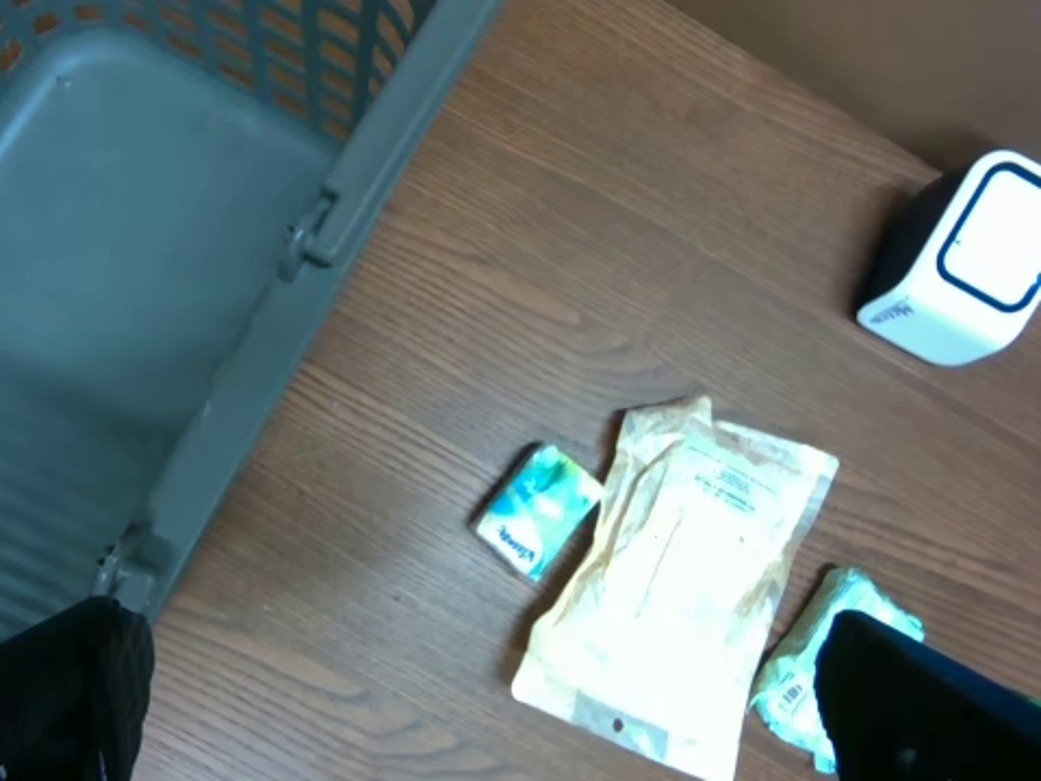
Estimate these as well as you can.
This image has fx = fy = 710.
If a lid made to fit the white barcode scanner at (990, 226) were put over the small teal packet at (547, 497), would it be too small?
no
An instruction says 'move ___ from the beige pouch at (649, 638) to reach the white barcode scanner at (990, 226)' in the camera's view. Which word would make it wrong, left or right?
left
Suppose the white barcode scanner at (990, 226) was accidentally set down in the small teal packet at (547, 497)'s spot. To return it, should it go right or left in this view?
right
